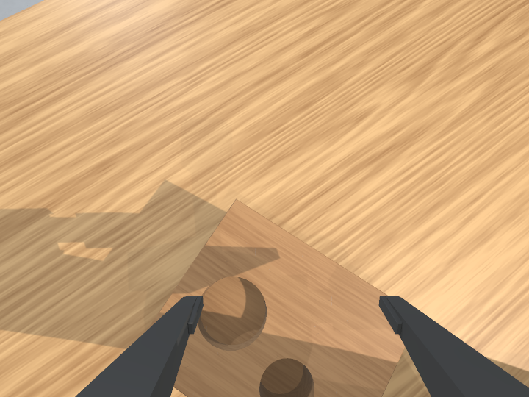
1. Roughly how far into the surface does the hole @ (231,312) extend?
1.5 centimetres
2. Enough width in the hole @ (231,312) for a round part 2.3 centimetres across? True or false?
True
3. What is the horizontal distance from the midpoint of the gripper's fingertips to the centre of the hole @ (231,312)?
3.1 centimetres
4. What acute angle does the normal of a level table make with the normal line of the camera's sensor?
14 deg
